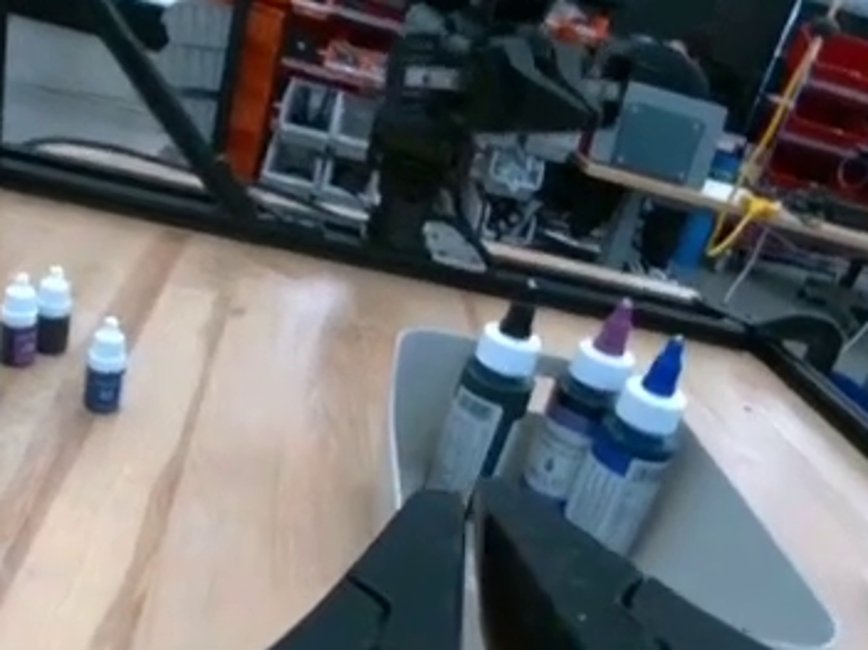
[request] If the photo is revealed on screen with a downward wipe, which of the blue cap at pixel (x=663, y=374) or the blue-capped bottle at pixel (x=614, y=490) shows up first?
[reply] the blue cap
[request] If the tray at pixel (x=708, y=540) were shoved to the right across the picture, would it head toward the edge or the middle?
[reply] the edge
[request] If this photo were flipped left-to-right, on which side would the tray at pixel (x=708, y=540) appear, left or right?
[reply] left
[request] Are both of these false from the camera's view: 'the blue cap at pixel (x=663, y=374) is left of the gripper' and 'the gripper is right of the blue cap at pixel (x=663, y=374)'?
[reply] yes
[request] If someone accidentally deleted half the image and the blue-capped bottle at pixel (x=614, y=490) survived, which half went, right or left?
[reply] left
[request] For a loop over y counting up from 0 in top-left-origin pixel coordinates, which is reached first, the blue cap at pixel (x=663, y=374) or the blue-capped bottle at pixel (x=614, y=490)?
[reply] the blue cap
